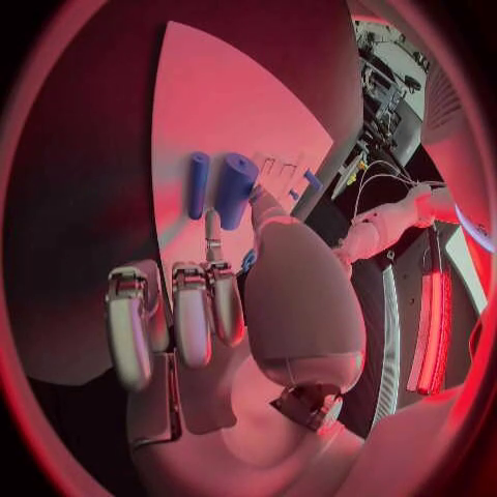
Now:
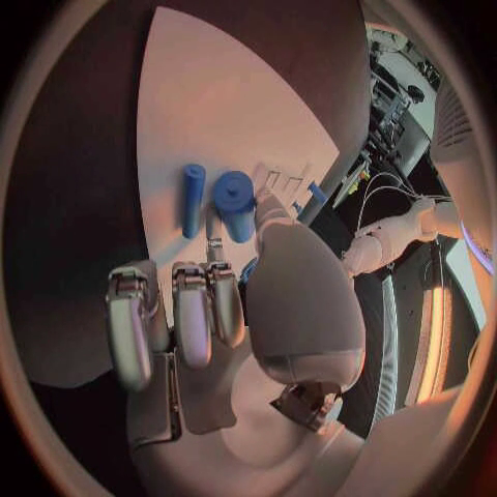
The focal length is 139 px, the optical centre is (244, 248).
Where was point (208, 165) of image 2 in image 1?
[212, 153]
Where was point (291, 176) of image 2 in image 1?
[286, 163]
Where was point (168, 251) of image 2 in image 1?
[175, 233]
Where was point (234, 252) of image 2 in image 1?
[236, 239]
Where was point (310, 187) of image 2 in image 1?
[306, 175]
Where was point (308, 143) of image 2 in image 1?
[301, 133]
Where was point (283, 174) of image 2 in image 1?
[278, 161]
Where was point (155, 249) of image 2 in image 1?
[164, 232]
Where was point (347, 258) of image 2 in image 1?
[344, 244]
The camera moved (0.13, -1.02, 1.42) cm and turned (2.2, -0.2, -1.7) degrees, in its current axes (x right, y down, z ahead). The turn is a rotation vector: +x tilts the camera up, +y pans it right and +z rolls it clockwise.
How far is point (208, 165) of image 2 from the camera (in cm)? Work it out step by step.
In image 1: (212, 153)
Lens distortion: too large to triangulate
Estimated depth ≈ 9.4 cm
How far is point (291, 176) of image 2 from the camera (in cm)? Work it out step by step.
In image 1: (286, 163)
Lens distortion: too large to triangulate
Estimated depth ≈ 14.9 cm
